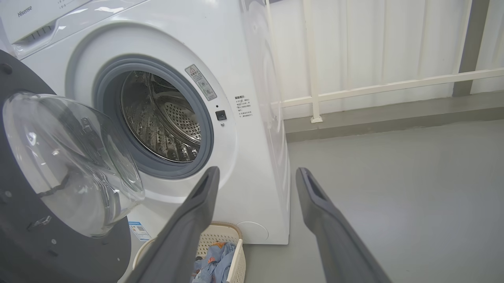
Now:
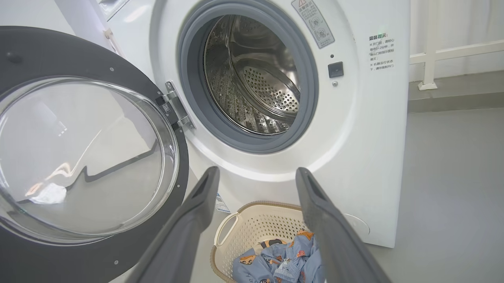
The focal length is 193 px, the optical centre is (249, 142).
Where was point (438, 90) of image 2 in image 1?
[323, 122]
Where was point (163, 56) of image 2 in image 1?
[80, 95]
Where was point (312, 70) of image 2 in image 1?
[206, 114]
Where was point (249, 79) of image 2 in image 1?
[170, 113]
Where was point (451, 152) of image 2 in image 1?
[330, 167]
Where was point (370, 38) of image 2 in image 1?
[235, 98]
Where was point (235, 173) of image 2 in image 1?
[153, 200]
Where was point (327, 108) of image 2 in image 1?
[220, 141]
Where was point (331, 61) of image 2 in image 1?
[217, 109]
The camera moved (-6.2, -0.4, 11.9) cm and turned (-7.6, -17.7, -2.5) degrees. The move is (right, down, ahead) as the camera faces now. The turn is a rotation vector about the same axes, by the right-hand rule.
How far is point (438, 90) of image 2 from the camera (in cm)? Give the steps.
Match in image 1: (323, 122)
Lens distortion: too large to triangulate
Depth: about 81.7 cm
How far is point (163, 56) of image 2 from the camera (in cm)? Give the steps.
Match in image 1: (80, 95)
Lens distortion: small
With the camera's turn undone = (80, 95) rotated by (7.6, 17.7, 2.5) degrees = (163, 73)
Disparity in y = 73 - 56 = 17 px
Pixels from centre = 73 - 142 = -69 px
Depth = (focal length * move down - pixels from centre * move ahead) / disparity = (193 * (-0.4) - (-69) * 11.9) / 17 = (-77.2 - (-821.1)) / 17 = 743.9 / 17 = 43.8 cm
